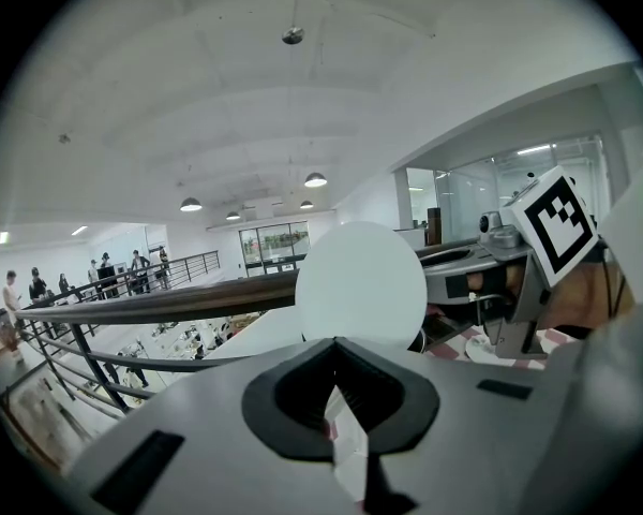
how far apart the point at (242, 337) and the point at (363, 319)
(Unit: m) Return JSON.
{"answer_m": 2.221}
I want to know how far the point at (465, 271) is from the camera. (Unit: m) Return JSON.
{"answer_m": 0.101}
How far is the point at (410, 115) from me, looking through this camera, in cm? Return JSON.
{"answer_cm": 170.5}
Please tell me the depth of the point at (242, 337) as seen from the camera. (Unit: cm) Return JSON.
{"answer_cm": 183.7}
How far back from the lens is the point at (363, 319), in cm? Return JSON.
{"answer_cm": 12.5}
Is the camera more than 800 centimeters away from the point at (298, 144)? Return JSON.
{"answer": false}
